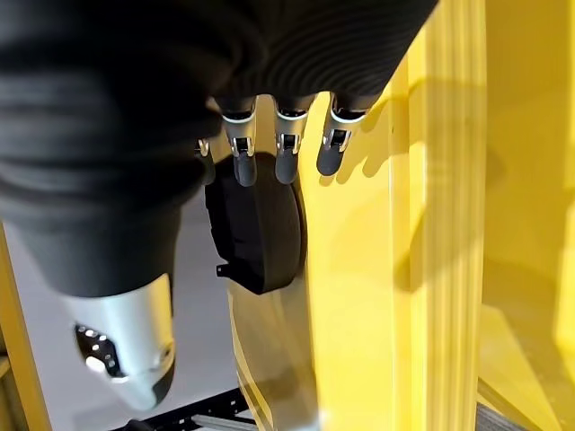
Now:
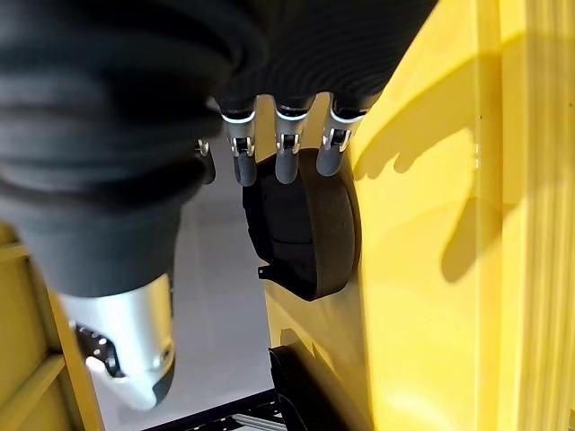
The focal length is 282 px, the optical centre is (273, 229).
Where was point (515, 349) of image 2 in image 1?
[421, 335]
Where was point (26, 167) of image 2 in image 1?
on the gripper
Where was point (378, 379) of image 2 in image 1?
[320, 370]
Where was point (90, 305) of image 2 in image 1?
on the gripper
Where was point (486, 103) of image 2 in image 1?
[398, 118]
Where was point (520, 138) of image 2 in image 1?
[423, 150]
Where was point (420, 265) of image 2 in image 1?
[351, 261]
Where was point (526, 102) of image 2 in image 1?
[428, 119]
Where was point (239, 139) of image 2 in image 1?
on the gripper
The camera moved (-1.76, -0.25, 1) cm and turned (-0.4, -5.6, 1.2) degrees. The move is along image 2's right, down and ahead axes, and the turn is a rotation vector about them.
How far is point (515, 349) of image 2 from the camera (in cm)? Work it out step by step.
In image 1: (421, 335)
Lens distortion: small
With the camera's turn undone = (421, 335) rotated by (0.4, 5.6, -1.2) degrees = (460, 335)
Shift in x = 460 − 515 = -55 px
Pixels from centre = 460 − 273 = 187 px
Depth = (focal length × move right − pixels from centre × move ahead) / shift = (282 × (-1.76) − 187 × 1) / (-55) = (-496.32 − 187) / (-55) = -683.32 / (-55) = 12.4 cm
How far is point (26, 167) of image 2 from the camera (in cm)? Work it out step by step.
In image 1: it moves with the camera, so can't triangulate
Estimated depth ≈ 4.5 cm
